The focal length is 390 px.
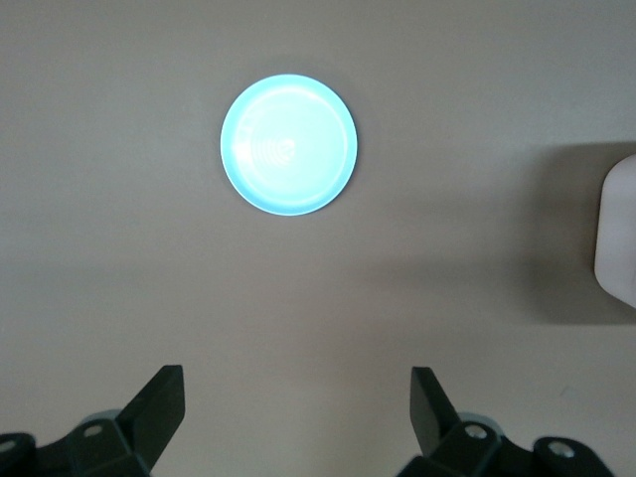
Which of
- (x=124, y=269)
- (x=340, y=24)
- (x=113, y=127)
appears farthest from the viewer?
(x=124, y=269)

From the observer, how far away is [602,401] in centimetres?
57.9

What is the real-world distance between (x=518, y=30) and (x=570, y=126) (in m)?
0.145

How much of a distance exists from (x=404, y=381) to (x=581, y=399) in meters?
0.269

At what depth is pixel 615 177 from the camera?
1.606 feet

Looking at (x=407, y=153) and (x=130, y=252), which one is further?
(x=130, y=252)

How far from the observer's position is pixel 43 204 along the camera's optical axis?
57.0 centimetres

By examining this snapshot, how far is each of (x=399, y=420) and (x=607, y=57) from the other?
0.586m

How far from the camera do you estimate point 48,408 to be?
63.0 centimetres

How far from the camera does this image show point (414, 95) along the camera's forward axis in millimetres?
517

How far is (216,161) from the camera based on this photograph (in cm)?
54.6

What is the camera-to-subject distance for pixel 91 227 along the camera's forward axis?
57.2 cm

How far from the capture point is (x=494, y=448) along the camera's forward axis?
9.9 centimetres

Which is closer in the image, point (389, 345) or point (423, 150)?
point (423, 150)

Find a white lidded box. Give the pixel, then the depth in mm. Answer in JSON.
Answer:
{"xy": [618, 238], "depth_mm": 477}

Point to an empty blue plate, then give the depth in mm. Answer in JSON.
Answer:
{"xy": [288, 145], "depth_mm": 532}

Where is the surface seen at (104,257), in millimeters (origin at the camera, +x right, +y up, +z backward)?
(-328, -23, -580)

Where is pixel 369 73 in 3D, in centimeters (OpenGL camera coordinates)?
(6.4, 22.8, -51.5)

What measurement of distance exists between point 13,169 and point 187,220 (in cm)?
26.8
